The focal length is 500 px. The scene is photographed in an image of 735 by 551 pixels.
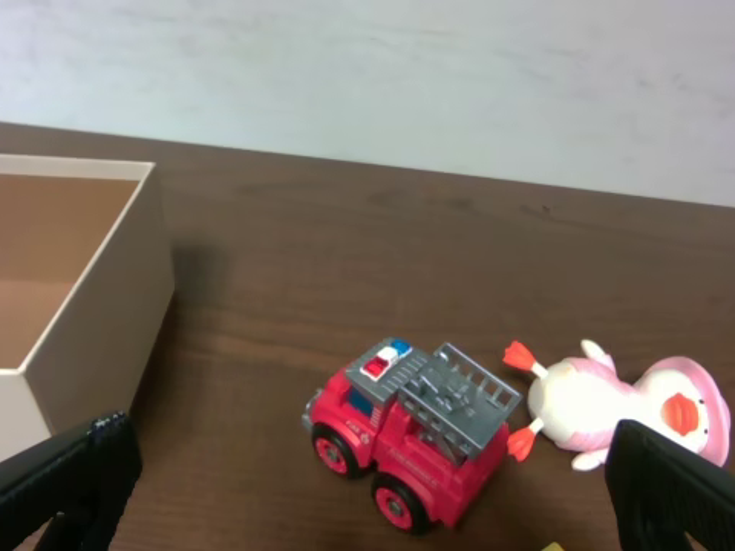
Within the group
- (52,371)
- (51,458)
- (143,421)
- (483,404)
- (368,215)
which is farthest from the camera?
(368,215)

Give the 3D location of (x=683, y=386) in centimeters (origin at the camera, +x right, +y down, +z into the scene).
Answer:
(17.4, 6.1, 27.3)

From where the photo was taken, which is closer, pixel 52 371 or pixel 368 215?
pixel 52 371

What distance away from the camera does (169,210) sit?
18.34 inches

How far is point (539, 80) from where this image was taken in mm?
527

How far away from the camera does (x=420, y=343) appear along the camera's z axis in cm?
35.6

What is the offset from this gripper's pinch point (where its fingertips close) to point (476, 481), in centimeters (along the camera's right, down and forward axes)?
(5.0, 5.9, 13.1)

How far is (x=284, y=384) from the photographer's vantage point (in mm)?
314

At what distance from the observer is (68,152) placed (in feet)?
1.781

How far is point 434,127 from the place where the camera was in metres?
0.565

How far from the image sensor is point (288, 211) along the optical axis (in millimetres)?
487

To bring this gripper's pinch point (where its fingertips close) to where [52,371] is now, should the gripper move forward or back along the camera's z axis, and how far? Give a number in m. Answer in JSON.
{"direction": "forward", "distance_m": 0.098}

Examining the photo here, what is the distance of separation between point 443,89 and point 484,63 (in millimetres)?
49

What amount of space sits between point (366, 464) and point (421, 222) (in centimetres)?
29.7

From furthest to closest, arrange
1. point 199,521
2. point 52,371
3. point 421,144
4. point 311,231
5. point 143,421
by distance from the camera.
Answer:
point 421,144 → point 311,231 → point 143,421 → point 199,521 → point 52,371

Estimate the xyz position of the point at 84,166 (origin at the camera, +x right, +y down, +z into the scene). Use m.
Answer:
(-0.183, -0.071, 0.319)

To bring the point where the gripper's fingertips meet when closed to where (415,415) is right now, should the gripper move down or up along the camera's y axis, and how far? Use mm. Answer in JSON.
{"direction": "down", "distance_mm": 27}

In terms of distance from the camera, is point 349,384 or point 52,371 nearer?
point 52,371

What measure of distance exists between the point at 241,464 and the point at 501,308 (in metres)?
0.232

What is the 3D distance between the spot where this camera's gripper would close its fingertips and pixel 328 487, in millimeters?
184

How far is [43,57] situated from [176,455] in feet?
1.714

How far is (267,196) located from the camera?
0.509 meters

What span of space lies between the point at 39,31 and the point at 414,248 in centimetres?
48.1

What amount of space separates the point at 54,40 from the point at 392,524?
605 mm

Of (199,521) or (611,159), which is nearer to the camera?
(199,521)

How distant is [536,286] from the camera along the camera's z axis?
428 millimetres

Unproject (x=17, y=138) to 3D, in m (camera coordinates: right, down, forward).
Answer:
(-0.398, -0.156, 0.558)
